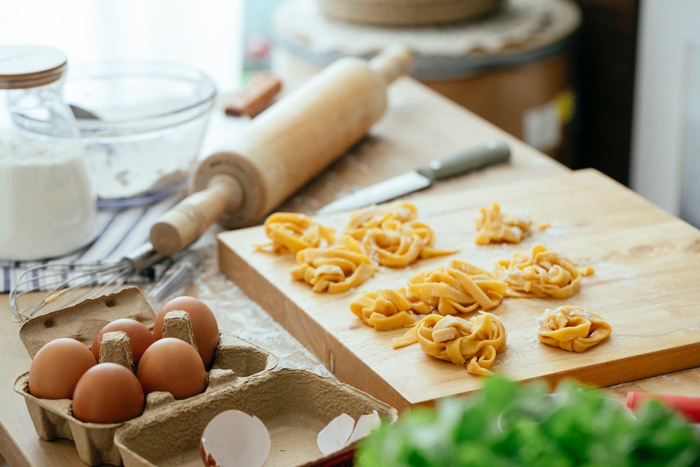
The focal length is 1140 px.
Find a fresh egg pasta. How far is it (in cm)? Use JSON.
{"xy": [458, 339], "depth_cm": 81.4}
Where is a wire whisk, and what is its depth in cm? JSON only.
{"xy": [77, 280], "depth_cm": 95.5}
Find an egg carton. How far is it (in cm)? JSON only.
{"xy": [190, 416], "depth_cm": 75.5}
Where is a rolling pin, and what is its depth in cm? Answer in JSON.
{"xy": [282, 148], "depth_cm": 106.4}
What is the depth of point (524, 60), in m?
1.476
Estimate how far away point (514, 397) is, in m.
0.597
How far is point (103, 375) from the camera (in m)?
0.735
